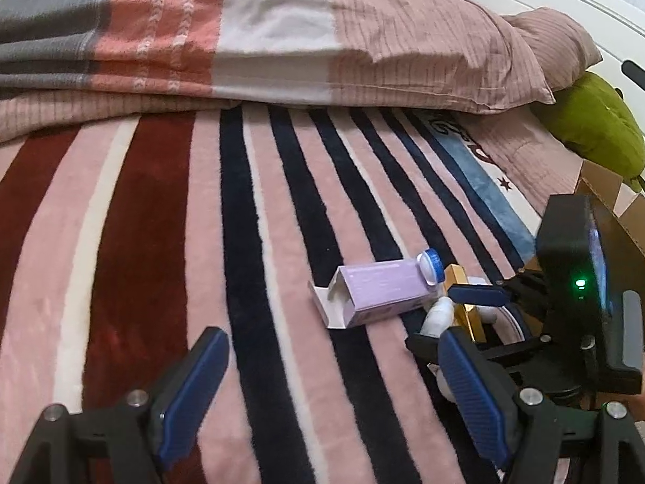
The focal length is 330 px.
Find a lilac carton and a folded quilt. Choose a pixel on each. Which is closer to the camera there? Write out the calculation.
Lilac carton: at (381, 289), depth ≈ 24.8 cm
Folded quilt: at (175, 14), depth ≈ 29.8 cm
Compare the depths: 24.8 < 29.8
Closer to the camera: lilac carton
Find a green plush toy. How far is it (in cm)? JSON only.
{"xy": [598, 126], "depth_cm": 52.8}
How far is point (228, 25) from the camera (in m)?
0.339
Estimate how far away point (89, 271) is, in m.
0.197
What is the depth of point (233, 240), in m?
0.266
